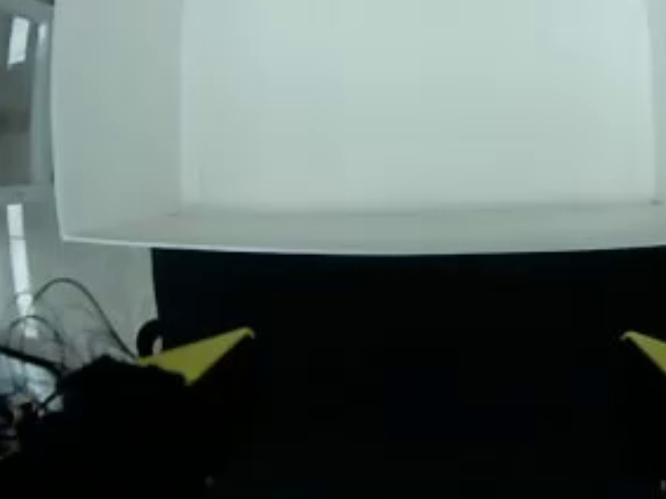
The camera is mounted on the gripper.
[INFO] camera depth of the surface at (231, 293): 39.1 centimetres.
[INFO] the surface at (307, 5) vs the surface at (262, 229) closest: The surface at (262, 229).
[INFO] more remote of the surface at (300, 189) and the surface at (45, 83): The surface at (45, 83).
